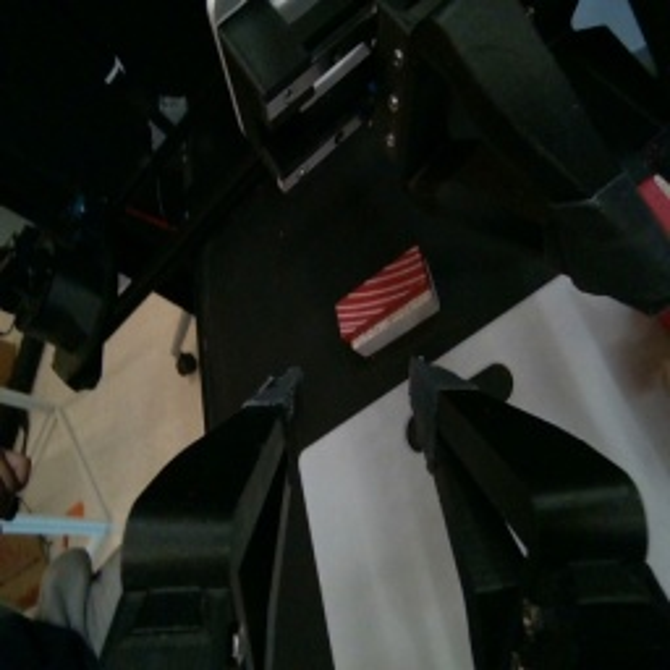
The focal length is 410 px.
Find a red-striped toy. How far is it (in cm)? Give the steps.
Pixel: (386, 297)
Edge pixels: (341, 335), (430, 276)
Apparent size = √((430 − 341)² + (335 − 276)²) = 107 px
Real size ≈ 7.6 cm
Depth = focal length × real size ÷ apparent size = 410 × 7.6 ÷ 107 = 29.1 cm
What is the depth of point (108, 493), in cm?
160.1
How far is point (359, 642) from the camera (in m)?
0.276
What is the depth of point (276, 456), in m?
0.106
